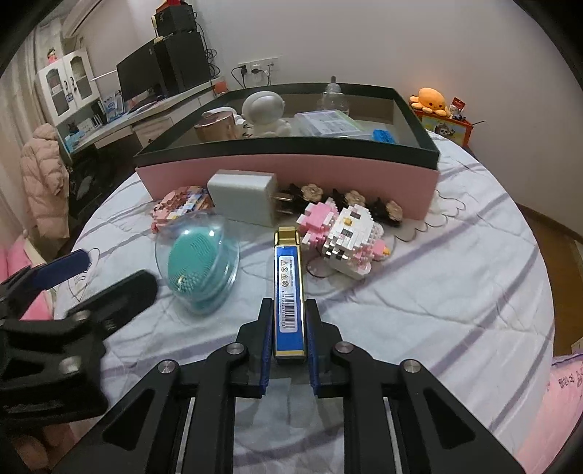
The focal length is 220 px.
The white brick cat near <346, 237> lies at roughly 12.1 cm from the camera.
As the crow flies, the orange plush toy near <432, 98> to the white brick cat near <346, 237> is 110.1 cm.
Comparing the orange plush toy near <432, 98> with the white charger near <242, 199>, the nearer to the camera is the white charger.
Looking at the spot at <337, 210> and the spot at <434, 314>, the camera sits closer to the spot at <434, 314>.
The distance of the spot at <296, 385> from the white charger near <242, 199> is about 12.5 cm.
